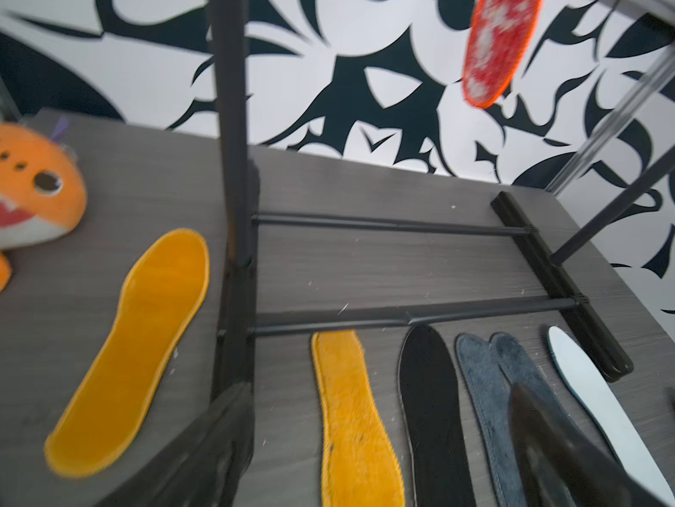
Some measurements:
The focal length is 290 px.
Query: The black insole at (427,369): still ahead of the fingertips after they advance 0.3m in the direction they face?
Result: Nope.
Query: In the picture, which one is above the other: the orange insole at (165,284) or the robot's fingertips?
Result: The orange insole at (165,284) appears above the robot's fingertips in the picture.
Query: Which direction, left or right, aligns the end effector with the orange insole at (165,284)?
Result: From what I can see, left.
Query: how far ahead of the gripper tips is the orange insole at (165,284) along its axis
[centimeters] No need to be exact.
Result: I'd say 21cm.
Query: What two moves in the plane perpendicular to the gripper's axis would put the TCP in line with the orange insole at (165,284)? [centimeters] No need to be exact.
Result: It's 23cm left and 10cm down in the gripper's frame.
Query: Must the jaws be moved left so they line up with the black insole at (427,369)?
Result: Nope.
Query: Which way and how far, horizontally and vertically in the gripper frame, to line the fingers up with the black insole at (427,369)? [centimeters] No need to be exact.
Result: In the gripper's own frame, pointing the fingers straight at the black insole at (427,369) calls for a shift of 7cm right and 21cm down.
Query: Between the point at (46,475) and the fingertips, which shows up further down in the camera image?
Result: The point at (46,475) is further down in the camera image.
